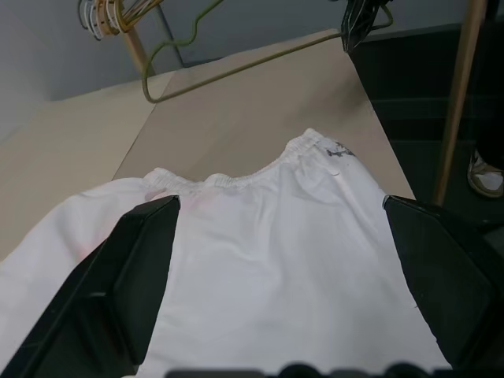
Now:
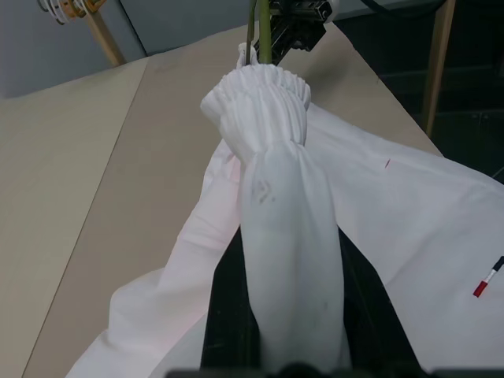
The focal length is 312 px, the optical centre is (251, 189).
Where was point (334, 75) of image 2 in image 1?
[332, 103]
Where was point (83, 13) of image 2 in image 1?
[117, 31]
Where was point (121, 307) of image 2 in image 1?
hidden
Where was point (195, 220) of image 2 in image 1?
hidden
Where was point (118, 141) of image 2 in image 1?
[130, 148]
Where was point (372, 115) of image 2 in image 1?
[356, 145]
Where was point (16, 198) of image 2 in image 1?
[38, 191]
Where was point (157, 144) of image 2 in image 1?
[161, 155]
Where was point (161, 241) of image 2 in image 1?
hidden
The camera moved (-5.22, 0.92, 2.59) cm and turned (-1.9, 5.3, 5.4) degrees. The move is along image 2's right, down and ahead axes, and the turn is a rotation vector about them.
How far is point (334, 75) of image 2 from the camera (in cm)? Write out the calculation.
In image 1: (332, 103)
Lens distortion: small
Without the rotation = (332, 103) rotated by (1.9, -5.3, -5.4) degrees = (294, 88)
Parallax in x = 294 − 334 = -40 px
Pixels from centre = 294 − 251 = 43 px
Depth = (focal length × move right − pixels from centre × move ahead) ÷ parallax = (312 × (-5.22) − 43 × 2.59) ÷ (-40) = (-1628.64 − 111.37) ÷ (-40) = -1740.01 ÷ (-40) = 43.5 cm
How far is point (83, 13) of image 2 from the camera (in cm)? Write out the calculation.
In image 1: (117, 31)
Lens distortion: small
Without the rotation = (117, 31) rotated by (1.9, -5.3, -5.4) degrees = (62, 25)
Parallax in x = 62 − 83 = -21 px
Pixels from centre = 62 − 251 = -189 px
Depth = (focal length × move right − pixels from centre × move ahead) ÷ parallax = (312 × (-5.22) − (-189) × 2.59) ÷ (-21) = (-1628.64 − (-489.51)) ÷ (-21) = -1139.13 ÷ (-21) = 54.2 cm
